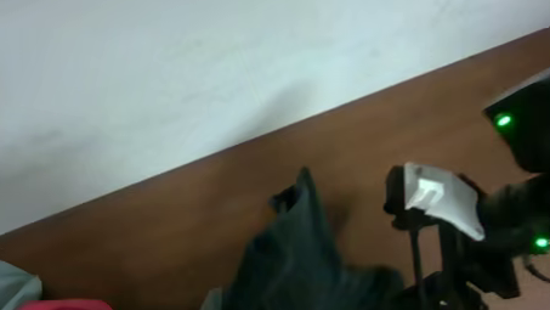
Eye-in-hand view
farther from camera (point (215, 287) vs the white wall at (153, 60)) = point (215, 287)
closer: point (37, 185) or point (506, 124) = point (506, 124)
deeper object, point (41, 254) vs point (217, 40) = point (41, 254)
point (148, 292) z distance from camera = 0.52 meters
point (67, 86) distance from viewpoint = 0.41 meters
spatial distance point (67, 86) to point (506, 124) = 0.41 meters
